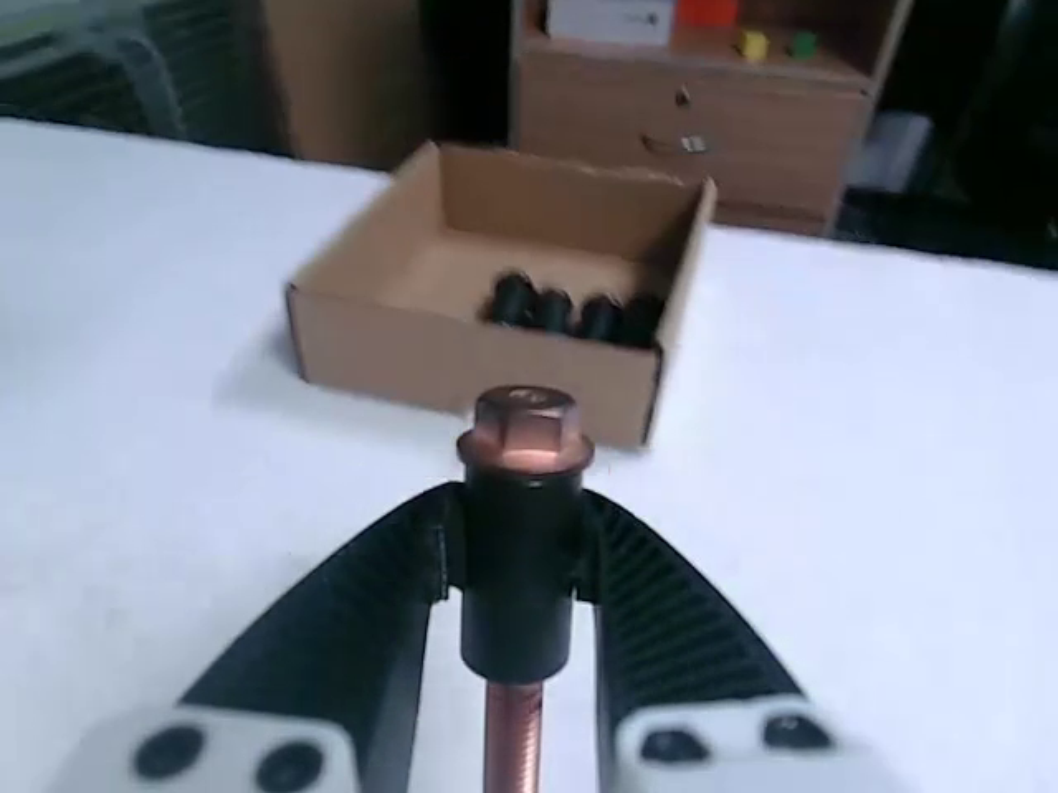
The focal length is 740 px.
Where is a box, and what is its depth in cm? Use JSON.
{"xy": [409, 313], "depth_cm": 27.7}
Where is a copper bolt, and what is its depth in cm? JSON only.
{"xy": [513, 706], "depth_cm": 13.0}
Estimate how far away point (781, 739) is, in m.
0.076
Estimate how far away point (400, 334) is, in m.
0.285
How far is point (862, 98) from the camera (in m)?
1.016
